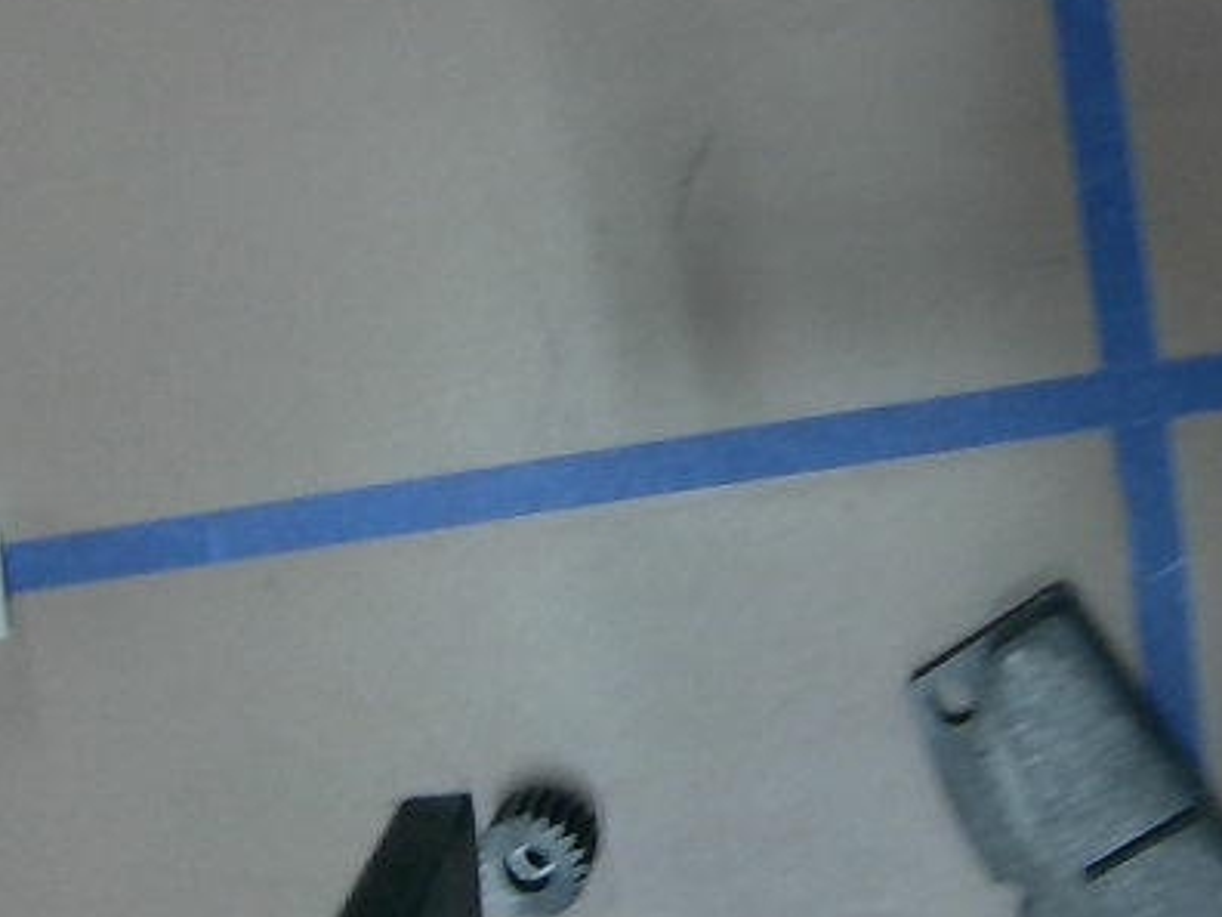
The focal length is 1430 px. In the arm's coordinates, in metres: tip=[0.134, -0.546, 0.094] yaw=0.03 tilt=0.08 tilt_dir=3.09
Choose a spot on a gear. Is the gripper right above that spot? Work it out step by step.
Gear: at (535, 847)
Where the gripper would land: (914, 567)
Gap right in the image ≈ -0.072 m
Gap up in the image ≈ -0.055 m
Image right, in the arm's axes = (cos(yaw), sin(yaw)) = (cos(0.03), sin(0.03)) = (1.000, 0.030)
Image up, in the arm's axes = (-sin(yaw), cos(yaw)) = (-0.030, 1.000)
Move = gap right * image right + gap up * image up = -0.072 * (1.000, 0.030) + (-0.055) * (-0.030, 1.000) = (-0.070, -0.057) m
Goal = tip + move = (0.134, -0.546) + (-0.070, -0.057) = (0.064, -0.603) m
Distance to move = sqrt((-0.070)^2 + (-0.057)^2) = 0.090 m
Lined up (within 0.02 m)? 0.090 >= 0.02, so no
